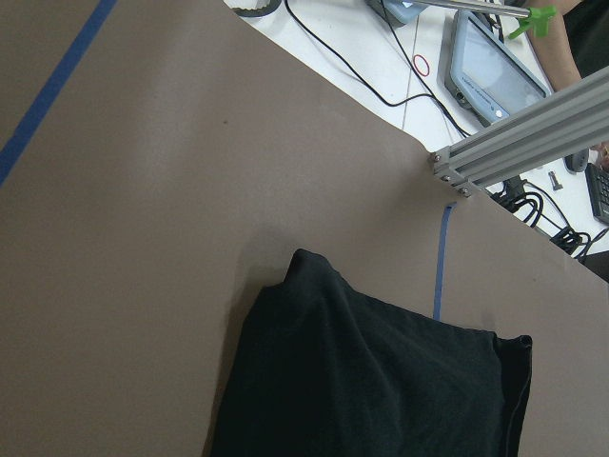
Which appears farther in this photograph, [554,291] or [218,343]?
[554,291]

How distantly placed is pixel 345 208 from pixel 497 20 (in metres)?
0.776

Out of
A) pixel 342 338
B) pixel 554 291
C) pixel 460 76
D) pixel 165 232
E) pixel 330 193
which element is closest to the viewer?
pixel 165 232

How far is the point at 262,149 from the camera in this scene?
394 millimetres

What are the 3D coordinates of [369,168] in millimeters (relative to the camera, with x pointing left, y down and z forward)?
(-68, -66, 467)

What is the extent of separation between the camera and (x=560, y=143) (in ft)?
1.431

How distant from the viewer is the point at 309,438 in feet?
1.070

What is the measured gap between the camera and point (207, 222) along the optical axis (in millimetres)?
345

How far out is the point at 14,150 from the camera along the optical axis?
11.08 inches

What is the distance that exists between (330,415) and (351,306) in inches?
3.80

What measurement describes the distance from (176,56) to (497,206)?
44.0cm

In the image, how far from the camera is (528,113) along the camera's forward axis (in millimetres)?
437

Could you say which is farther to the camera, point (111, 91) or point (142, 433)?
point (111, 91)

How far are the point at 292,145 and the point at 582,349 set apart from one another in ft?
1.687

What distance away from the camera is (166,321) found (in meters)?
0.306

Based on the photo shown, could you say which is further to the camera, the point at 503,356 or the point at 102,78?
the point at 503,356

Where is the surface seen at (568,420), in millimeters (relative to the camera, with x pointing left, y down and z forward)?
(-332, 239, 555)

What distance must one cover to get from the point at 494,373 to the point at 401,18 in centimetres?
56.5

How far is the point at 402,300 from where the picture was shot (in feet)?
1.463

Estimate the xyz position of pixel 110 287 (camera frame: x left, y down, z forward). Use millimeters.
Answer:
(128, 37, 292)

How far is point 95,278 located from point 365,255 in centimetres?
24.3

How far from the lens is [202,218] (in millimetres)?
342

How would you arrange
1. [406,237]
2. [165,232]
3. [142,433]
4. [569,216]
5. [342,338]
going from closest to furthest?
1. [142,433]
2. [165,232]
3. [342,338]
4. [406,237]
5. [569,216]
